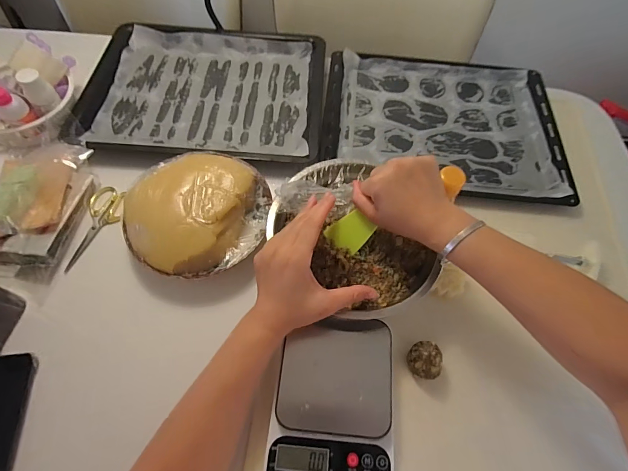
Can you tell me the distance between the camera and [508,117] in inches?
23.72

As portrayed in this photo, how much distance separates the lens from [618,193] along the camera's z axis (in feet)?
1.745

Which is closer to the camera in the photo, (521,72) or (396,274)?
(396,274)

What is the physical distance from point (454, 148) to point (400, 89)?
0.160m

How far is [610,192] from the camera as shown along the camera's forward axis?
534 mm

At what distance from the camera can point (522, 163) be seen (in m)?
0.559

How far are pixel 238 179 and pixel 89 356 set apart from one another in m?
0.309

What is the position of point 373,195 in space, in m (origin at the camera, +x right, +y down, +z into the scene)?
(0.065, -0.043, 0.371)

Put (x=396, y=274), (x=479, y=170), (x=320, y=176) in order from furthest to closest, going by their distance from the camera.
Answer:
(x=479, y=170)
(x=320, y=176)
(x=396, y=274)

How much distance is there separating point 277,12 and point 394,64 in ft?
0.923

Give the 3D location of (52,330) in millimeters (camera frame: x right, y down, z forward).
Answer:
(-329, 120, 440)

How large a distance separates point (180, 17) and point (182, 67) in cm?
31.1

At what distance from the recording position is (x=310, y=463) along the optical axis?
351 millimetres

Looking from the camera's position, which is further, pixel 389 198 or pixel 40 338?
pixel 40 338

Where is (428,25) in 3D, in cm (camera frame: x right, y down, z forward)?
(25.5, -46.9, 75.6)

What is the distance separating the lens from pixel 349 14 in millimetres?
771

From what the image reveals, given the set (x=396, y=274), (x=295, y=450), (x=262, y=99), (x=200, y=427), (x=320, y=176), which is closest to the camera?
(x=200, y=427)

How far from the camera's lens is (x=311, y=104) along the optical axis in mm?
572

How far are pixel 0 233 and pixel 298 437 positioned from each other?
0.439 meters

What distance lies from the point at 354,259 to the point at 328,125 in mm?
254

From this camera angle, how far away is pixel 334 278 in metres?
0.414

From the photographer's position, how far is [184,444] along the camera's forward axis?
312mm

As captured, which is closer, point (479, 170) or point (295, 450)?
point (295, 450)
